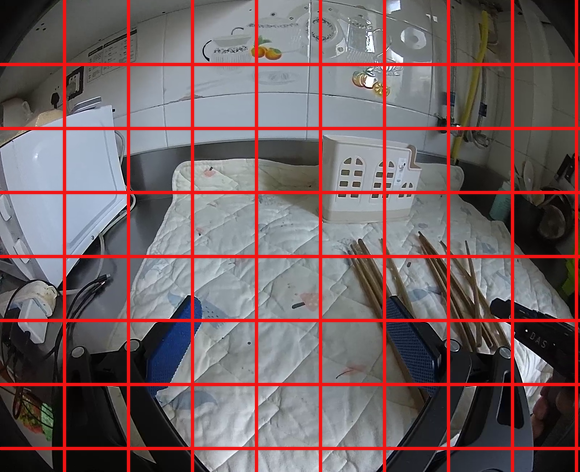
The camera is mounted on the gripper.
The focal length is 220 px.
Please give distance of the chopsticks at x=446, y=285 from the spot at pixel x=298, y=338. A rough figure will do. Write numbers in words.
Twenty-two centimetres

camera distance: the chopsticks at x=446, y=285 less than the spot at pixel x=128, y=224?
Yes

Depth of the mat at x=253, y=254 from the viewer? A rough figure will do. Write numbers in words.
Thirty-one centimetres

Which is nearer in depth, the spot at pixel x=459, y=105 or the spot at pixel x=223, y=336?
The spot at pixel x=223, y=336

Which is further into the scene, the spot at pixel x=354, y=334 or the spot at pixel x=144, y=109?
The spot at pixel x=144, y=109

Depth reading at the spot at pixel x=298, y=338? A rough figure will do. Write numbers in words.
Twenty centimetres

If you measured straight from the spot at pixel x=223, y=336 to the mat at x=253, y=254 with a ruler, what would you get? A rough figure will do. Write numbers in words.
Thirteen centimetres

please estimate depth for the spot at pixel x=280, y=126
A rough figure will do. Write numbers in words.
Forty-six centimetres

